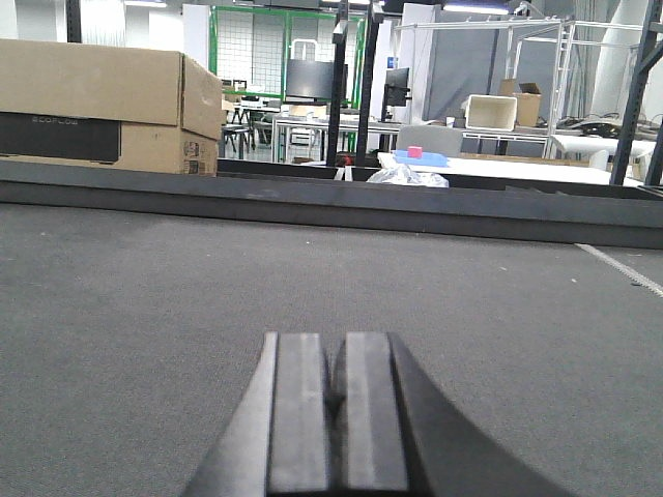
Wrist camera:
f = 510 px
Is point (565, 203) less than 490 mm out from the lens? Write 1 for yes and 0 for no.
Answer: 0
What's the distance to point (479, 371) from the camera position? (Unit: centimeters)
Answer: 47.8
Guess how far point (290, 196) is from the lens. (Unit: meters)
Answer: 0.932
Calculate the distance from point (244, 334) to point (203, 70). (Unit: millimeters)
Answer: 696
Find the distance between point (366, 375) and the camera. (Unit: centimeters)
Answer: 9.6
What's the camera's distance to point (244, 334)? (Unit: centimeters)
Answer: 51.8
